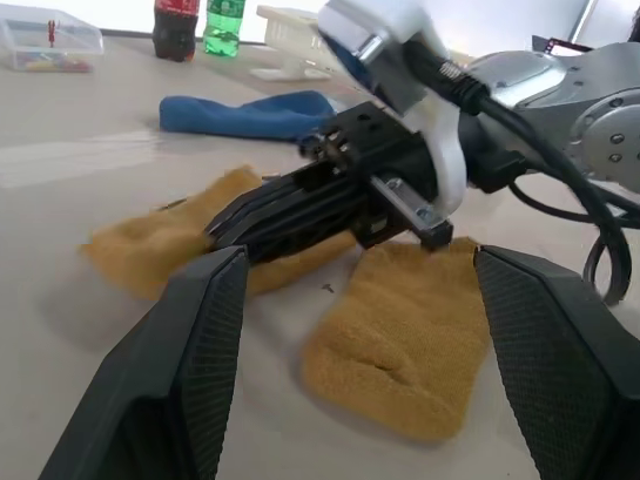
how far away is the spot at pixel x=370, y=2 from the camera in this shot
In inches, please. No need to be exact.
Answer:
About 6 inches.
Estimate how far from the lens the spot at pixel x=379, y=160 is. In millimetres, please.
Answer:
About 209 millimetres.
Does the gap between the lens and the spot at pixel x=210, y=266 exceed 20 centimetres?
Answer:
No.
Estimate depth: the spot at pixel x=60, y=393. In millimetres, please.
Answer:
About 173 millimetres.
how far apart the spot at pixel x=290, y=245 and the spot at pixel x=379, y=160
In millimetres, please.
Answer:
About 58 millimetres.
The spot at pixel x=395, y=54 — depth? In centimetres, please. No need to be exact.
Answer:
About 16 centimetres.
